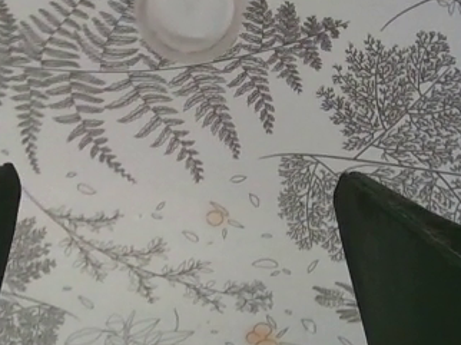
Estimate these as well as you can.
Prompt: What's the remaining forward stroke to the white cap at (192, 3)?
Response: 0.095 m.

